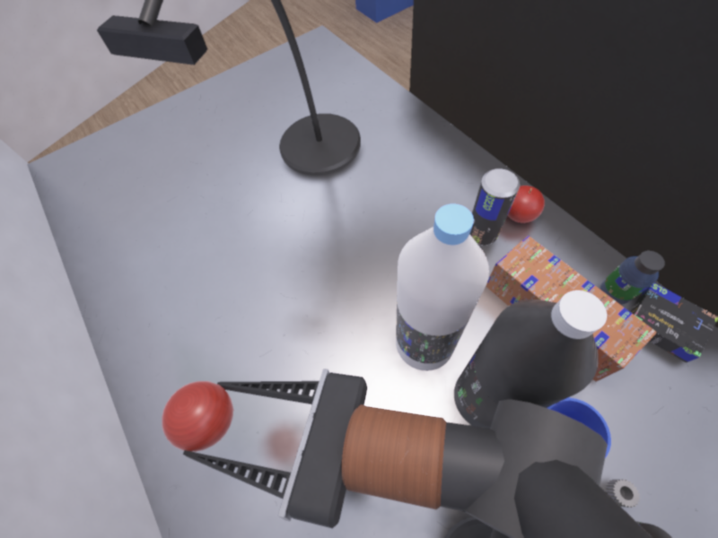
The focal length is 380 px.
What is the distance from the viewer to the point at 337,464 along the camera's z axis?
0.321 meters

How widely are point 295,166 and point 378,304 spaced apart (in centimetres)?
33.2

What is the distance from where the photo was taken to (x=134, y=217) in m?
0.740

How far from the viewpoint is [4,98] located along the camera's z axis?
6.063 feet

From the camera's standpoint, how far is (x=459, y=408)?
0.516m

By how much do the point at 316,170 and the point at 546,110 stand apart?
0.641 meters

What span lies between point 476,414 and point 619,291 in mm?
296

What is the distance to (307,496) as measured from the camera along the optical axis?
30.8 centimetres

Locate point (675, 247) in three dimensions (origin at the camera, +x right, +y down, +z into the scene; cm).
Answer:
(73.5, -5.1, 88.9)

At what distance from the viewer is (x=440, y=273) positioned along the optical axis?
0.335m

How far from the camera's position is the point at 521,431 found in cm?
29.0

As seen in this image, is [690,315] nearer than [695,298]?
Yes

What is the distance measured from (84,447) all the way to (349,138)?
65.1cm

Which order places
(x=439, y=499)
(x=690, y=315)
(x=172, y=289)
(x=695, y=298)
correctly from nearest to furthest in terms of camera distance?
(x=439, y=499)
(x=690, y=315)
(x=172, y=289)
(x=695, y=298)

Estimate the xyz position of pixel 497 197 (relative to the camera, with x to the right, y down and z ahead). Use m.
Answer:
(0.196, -0.101, 0.541)

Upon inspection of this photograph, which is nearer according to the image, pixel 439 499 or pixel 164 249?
pixel 439 499

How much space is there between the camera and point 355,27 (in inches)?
95.89

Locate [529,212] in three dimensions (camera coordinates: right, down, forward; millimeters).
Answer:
(280, -92, 627)

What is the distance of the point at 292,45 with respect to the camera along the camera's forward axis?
1.924 feet

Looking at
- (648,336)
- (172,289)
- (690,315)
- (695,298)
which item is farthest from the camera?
(695,298)

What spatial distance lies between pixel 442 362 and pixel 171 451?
394 mm

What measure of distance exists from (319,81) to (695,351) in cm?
86.9

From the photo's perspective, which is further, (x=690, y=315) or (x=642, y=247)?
(x=642, y=247)
